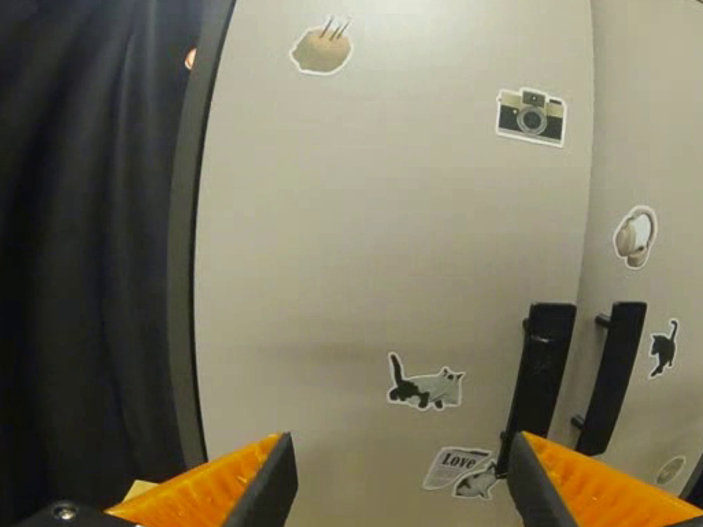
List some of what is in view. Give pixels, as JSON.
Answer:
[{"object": "shoe cabinet", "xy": [477, 230]}]

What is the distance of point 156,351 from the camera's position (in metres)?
0.804

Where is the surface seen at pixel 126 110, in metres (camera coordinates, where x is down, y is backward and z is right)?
(-0.342, -0.755, -0.466)

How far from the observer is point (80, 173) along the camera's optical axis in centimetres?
68.4

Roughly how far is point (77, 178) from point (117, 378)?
0.431 metres

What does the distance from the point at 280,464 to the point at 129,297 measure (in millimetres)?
761

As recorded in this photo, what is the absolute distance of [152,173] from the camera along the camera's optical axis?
789 millimetres

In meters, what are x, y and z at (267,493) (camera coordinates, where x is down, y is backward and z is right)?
(0.078, -0.114, -0.027)

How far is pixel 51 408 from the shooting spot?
0.621 meters

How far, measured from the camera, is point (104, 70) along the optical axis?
2.268 ft

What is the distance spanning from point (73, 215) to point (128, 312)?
23.4cm

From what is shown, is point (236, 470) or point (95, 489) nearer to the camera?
point (236, 470)

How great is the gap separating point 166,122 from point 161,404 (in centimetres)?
64.3

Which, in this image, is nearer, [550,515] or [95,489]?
[550,515]

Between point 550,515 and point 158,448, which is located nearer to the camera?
point 550,515

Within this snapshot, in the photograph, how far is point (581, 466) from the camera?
106 mm

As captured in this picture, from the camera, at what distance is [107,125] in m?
0.726

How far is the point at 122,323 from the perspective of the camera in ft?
2.512
